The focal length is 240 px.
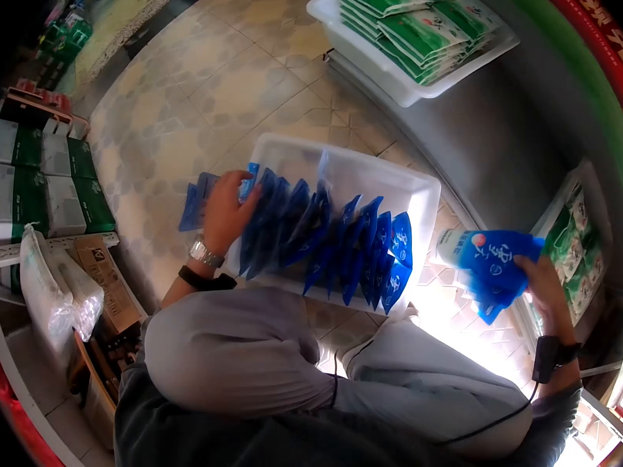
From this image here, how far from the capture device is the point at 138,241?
695 millimetres

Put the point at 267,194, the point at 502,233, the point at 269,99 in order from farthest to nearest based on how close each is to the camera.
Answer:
the point at 269,99 > the point at 267,194 > the point at 502,233

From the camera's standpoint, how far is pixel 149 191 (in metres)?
0.682

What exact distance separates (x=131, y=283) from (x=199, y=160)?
53.1 cm

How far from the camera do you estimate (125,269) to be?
0.706 metres

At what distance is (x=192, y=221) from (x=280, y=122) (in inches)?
14.53

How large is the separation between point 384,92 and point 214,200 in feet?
1.360

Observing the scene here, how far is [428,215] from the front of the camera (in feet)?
1.609

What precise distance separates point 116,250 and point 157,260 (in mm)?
228

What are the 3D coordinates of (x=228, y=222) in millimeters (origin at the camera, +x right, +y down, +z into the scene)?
(-130, -18, 362)

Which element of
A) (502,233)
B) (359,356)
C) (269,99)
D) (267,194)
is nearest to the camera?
(502,233)

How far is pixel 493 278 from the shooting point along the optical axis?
30.0 centimetres

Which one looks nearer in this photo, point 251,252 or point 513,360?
point 251,252

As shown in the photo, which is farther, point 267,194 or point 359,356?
point 359,356

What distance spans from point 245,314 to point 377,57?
1.506ft

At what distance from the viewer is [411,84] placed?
0.318 meters

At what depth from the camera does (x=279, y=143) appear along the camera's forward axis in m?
0.524

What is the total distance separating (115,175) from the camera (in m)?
0.692

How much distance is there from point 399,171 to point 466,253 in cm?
25.3

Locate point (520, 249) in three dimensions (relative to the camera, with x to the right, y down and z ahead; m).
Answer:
(0.347, 0.023, 0.287)

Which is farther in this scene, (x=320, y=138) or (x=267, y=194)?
(x=320, y=138)

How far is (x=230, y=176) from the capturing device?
38.0cm

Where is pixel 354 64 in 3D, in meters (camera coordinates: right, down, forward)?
(0.092, -0.386, 0.440)
